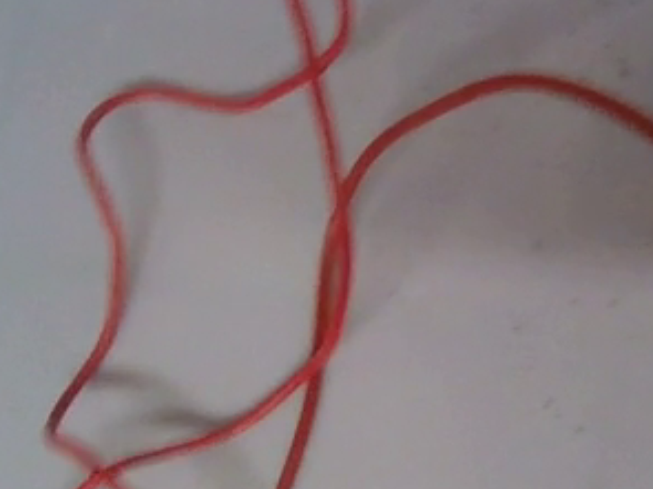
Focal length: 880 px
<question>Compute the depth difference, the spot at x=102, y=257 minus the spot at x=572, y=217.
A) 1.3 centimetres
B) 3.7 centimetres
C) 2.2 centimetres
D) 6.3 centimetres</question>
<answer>B) 3.7 centimetres</answer>
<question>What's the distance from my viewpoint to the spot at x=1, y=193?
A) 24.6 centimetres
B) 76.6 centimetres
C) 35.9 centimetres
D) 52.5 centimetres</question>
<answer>A) 24.6 centimetres</answer>
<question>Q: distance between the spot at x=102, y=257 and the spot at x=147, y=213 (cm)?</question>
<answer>1.6 centimetres.</answer>
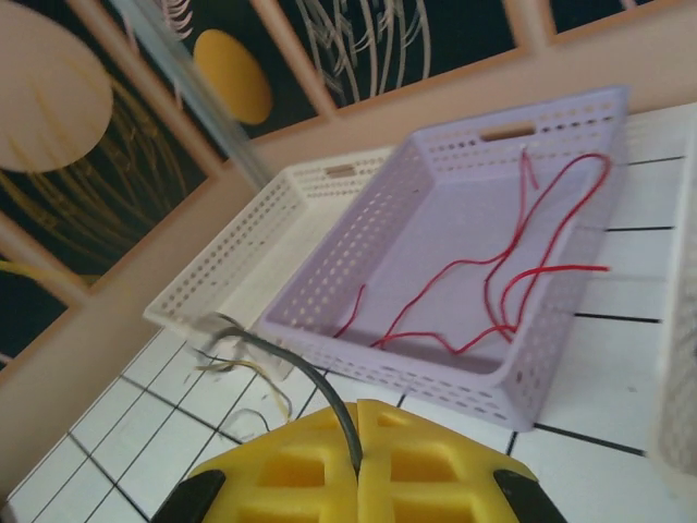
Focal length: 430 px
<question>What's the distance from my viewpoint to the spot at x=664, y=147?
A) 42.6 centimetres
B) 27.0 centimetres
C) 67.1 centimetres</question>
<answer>A) 42.6 centimetres</answer>
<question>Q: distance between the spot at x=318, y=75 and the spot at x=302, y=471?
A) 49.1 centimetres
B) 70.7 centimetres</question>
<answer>B) 70.7 centimetres</answer>
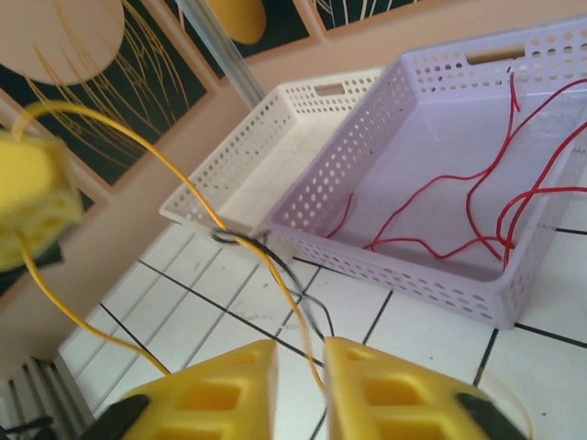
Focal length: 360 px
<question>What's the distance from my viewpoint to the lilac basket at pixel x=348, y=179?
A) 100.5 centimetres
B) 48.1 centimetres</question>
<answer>B) 48.1 centimetres</answer>
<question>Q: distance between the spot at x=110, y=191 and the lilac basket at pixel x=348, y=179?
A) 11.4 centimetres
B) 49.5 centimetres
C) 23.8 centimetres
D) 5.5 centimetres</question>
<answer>B) 49.5 centimetres</answer>
